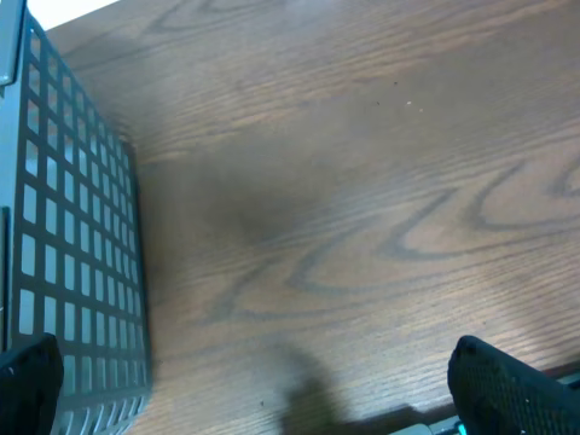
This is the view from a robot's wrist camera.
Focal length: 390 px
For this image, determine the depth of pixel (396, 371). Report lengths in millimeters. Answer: I'd say 406 millimeters.
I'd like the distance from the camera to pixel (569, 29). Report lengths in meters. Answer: Depth: 0.531 meters.
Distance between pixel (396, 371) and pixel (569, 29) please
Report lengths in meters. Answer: Roughly 0.485 meters in a straight line.
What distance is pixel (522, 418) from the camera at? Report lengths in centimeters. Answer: Looks like 7.4 centimeters.
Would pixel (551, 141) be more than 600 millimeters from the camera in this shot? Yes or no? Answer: no
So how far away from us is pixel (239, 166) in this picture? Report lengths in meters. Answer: The camera is 0.507 meters from pixel (239, 166).
